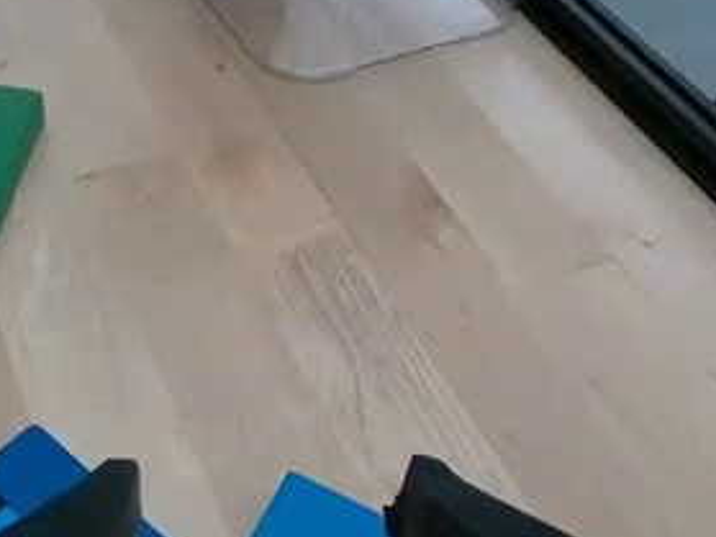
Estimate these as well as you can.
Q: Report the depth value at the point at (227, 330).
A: 29.8 centimeters
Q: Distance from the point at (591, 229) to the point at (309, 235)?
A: 11.9 centimeters
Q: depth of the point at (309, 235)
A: 33.6 centimeters
